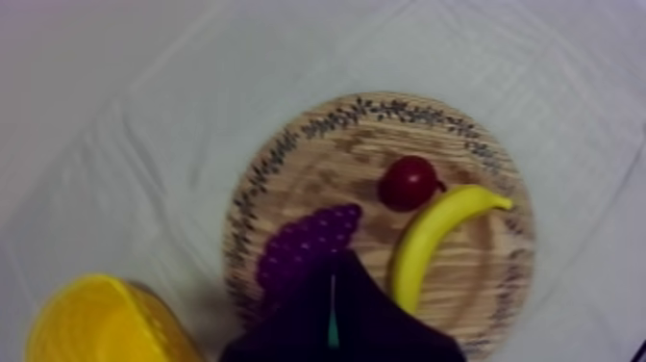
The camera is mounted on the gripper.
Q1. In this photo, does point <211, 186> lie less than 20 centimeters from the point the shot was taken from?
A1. no

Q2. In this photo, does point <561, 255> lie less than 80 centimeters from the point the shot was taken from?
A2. yes

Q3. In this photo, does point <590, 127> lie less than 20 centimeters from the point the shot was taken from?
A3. no

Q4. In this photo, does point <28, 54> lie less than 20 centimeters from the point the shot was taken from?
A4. no

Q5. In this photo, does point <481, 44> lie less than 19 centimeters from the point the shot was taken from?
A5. no

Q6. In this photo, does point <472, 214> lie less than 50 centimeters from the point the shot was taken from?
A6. yes

